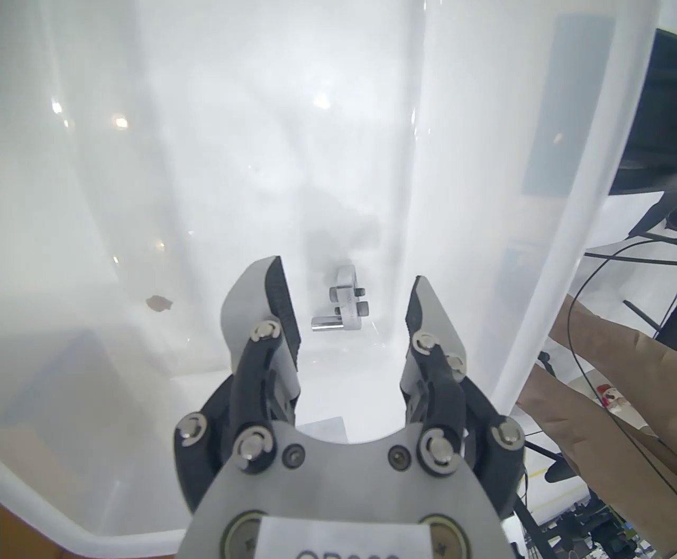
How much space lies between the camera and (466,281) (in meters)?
0.193

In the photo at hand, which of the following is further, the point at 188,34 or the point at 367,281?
the point at 367,281

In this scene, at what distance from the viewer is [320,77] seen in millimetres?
118

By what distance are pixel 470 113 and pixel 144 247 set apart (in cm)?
19.7

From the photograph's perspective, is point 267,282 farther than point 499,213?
No

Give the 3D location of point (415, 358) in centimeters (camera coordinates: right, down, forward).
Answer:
(2.9, 2.7, 8.8)

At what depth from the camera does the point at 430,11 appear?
11.3 cm

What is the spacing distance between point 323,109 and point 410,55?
0.168 ft

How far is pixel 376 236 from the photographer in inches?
6.38

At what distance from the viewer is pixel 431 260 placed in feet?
0.585

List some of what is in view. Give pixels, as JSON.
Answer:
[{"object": "clear bin", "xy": [573, 223]}, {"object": "small metal bracket", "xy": [346, 310]}]

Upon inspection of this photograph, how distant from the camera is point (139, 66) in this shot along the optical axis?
0.102 metres

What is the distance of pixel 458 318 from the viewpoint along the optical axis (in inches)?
8.24

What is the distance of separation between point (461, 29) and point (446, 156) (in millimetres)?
61

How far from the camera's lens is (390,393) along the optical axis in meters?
0.236

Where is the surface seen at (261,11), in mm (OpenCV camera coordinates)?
(-31, -117, 102)

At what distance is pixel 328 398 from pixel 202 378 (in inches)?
4.17

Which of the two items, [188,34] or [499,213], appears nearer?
[188,34]
